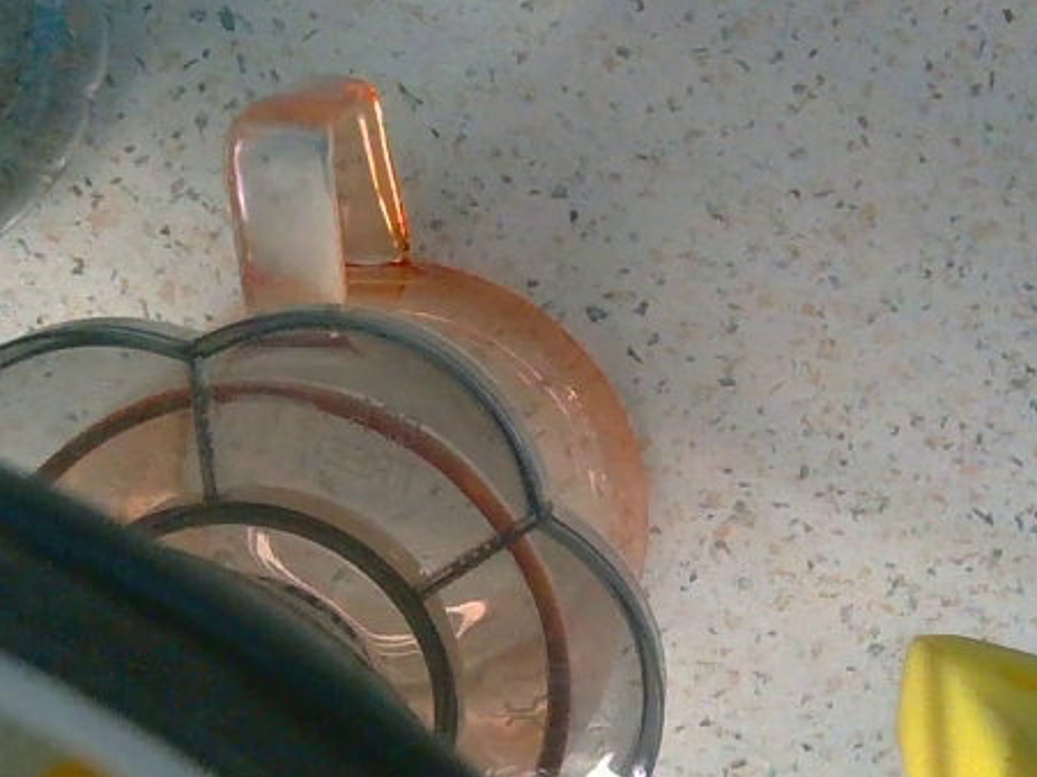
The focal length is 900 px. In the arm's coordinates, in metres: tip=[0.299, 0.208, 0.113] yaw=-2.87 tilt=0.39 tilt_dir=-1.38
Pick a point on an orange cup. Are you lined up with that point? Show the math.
Orange cup: at (578, 398)
Where the gripper would land: (601, 637)
Offset right in the image ≈ -0.001 m
Offset up in the image ≈ 0.017 m
Image right, in the arm's axes = (cos(yaw), sin(yaw)) = (cos(-2.87), sin(-2.87)) = (-0.963, -0.268)
Image up, in the arm's axes = (-sin(yaw), cos(yaw)) = (0.268, -0.963)
Move = offset right · image right + offset up · image up = -0.001 · (-0.963, -0.268) + 0.017 · (0.268, -0.963) = (0.006, -0.016) m
Goal = tip + move = (0.299, 0.208) + (0.006, -0.016) = (0.305, 0.192) m
Length of the move = √(0.006² + (-0.016)²) = 0.017 m
Lined up (within 0.02 m)? 0.017 < 0.02, so yes
